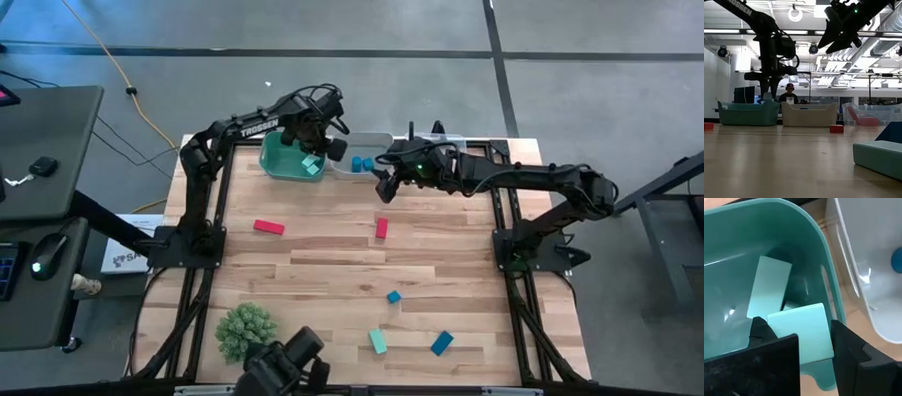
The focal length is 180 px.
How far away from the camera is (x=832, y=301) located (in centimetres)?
14.6

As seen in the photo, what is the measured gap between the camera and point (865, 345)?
7.5cm

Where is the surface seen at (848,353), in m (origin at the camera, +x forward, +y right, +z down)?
(0.073, 0.019, 0.023)

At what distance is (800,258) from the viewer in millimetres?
183

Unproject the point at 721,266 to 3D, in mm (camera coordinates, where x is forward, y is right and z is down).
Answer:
(188, -84, -31)

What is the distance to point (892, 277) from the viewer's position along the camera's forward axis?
0.194m

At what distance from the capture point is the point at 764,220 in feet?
0.425

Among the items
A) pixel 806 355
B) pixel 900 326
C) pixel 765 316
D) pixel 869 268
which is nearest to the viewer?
pixel 806 355

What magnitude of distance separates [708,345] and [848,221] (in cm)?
20.5

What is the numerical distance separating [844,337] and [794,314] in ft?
0.091

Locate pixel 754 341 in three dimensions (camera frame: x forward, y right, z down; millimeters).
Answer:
(71, -19, 18)

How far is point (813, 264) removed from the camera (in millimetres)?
163

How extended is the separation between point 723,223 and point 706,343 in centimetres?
14.3

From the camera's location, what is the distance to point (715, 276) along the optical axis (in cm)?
18.9

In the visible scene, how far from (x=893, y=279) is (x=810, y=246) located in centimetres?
11.0

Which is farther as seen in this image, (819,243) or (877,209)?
(877,209)

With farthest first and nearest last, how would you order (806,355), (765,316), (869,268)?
(869,268) > (765,316) > (806,355)

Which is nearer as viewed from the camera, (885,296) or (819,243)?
(819,243)

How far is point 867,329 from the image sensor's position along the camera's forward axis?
20.8cm

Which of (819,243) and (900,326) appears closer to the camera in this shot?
(819,243)

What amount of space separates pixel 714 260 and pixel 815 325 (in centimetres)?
14.4

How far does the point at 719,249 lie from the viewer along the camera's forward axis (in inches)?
6.81

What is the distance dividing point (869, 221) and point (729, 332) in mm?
193
